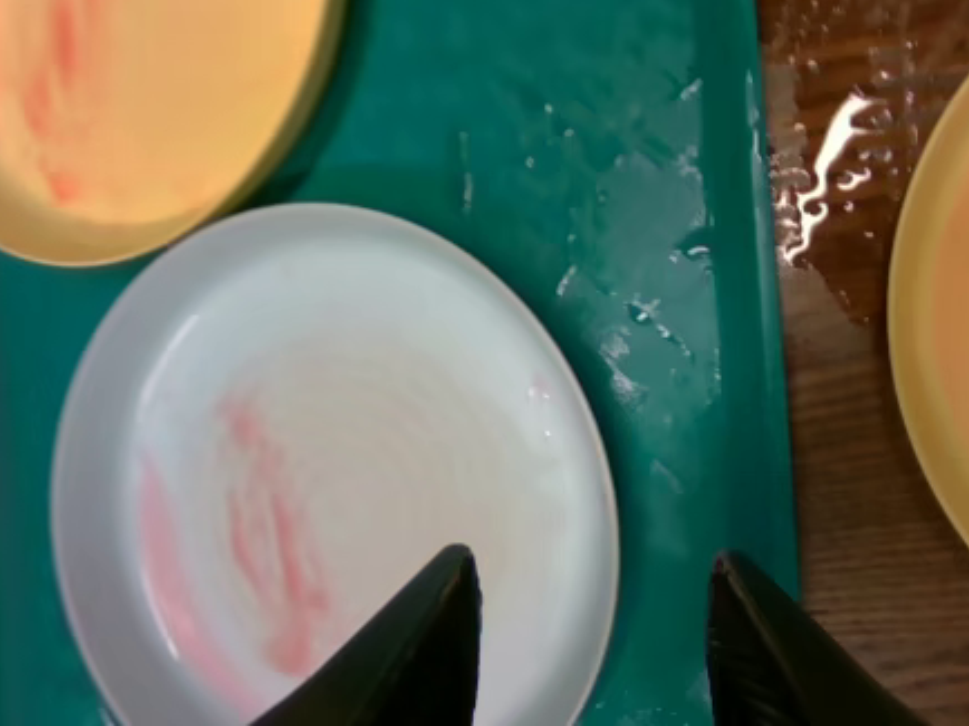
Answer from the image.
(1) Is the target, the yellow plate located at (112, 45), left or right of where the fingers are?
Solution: left
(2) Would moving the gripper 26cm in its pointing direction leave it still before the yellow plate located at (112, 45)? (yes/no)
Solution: no
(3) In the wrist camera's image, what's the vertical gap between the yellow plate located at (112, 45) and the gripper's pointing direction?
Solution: up: 5.5cm
